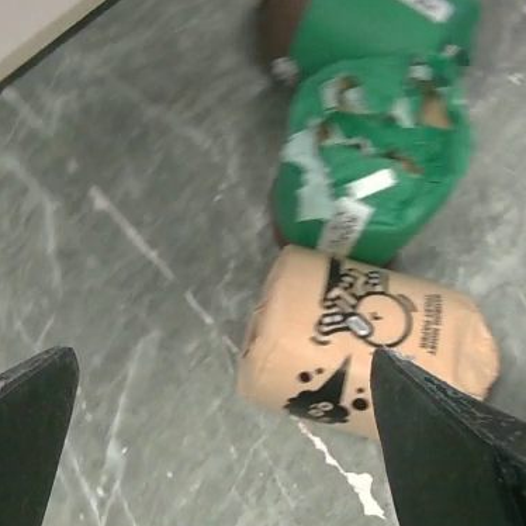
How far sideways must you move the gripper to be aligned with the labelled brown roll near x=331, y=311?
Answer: Probably 4.7 cm right.
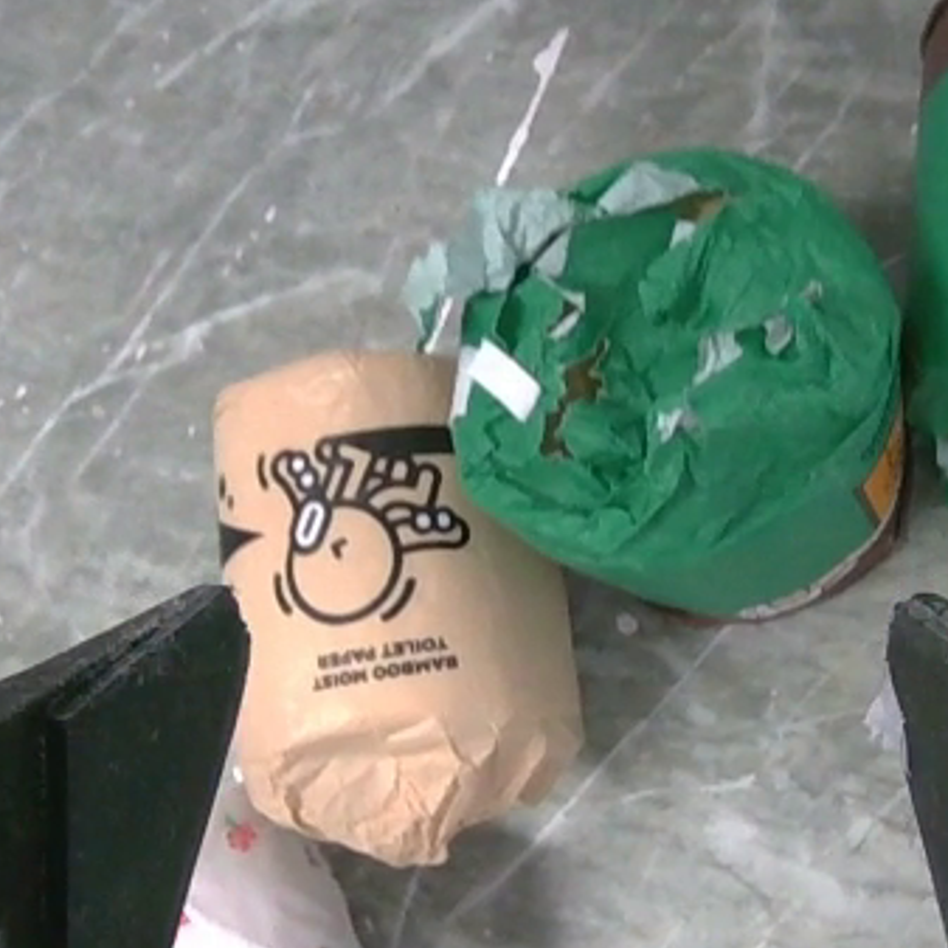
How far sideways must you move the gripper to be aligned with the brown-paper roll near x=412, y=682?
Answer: Probably 5.0 cm left.
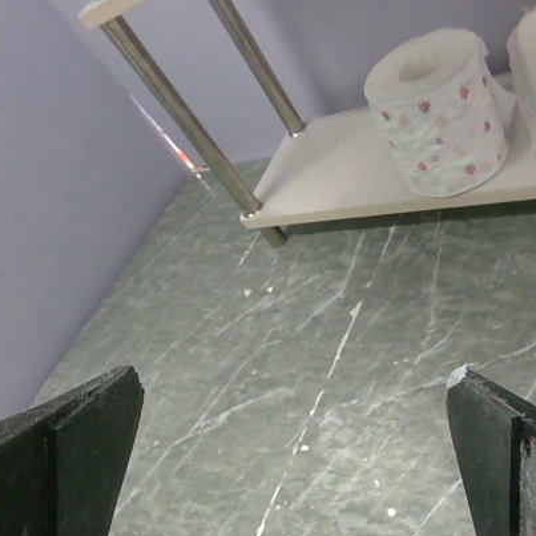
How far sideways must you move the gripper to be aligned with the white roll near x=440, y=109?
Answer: Probably 11.2 cm right.
